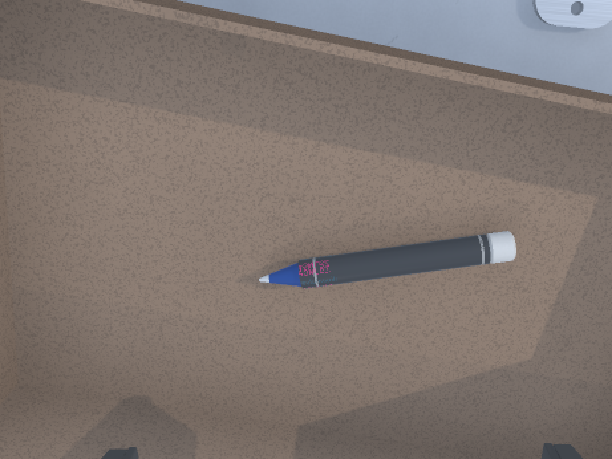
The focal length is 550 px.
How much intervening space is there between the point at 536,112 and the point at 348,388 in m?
0.13

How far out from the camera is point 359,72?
0.583 ft

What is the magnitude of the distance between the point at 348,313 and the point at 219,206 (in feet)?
0.21

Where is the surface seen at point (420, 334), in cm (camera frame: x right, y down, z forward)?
(4.6, 4.2, 21.3)

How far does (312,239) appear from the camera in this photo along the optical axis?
20.1 cm

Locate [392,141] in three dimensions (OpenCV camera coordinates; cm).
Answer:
(3.0, -3.0, 18.5)

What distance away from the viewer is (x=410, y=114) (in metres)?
0.18

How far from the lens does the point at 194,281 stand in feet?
0.69

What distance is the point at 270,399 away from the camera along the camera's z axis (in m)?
0.23

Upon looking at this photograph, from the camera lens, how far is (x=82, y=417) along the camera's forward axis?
22.1cm

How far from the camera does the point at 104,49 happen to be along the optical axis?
18.1 cm

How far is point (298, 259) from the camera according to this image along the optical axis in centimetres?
20.4
